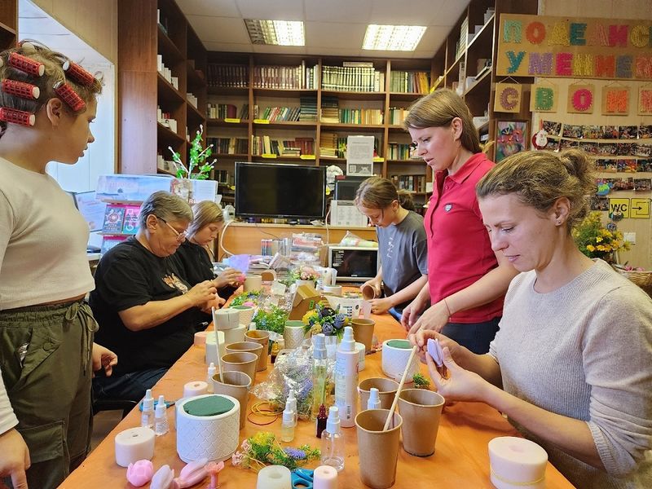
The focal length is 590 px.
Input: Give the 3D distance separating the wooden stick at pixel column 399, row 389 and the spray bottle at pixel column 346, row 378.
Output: 0.19 m
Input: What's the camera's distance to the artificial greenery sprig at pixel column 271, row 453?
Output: 1.07 m
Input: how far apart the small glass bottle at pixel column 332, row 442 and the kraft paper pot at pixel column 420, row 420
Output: 0.17 m
